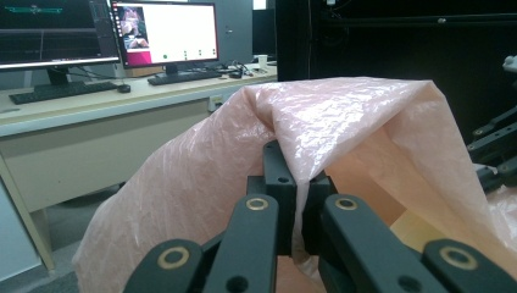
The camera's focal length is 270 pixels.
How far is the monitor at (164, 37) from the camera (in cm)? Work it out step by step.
True size ~ 59.2 cm
Edge pixels: (117, 36), (216, 39)
Size in pixels = sqrt((216 - 117)**2 + (39 - 36)**2) = 99 px
Distance = focal length * true size / size in pixels = 270 * 59.2 / 99 = 161.5 cm
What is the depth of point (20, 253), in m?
1.11
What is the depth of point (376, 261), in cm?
5.3
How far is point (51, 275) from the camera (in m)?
1.19
